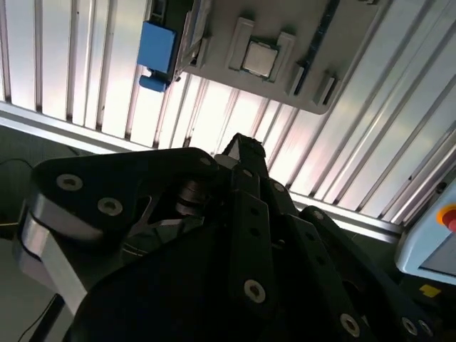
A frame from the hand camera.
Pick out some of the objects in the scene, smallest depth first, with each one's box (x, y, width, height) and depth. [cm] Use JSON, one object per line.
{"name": "blue plastic part", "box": [137, 22, 39, 51], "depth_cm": 17.7}
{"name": "blue plastic part", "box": [139, 76, 28, 16], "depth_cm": 18.7}
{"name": "silver square chip", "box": [243, 41, 35, 37], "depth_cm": 31.4}

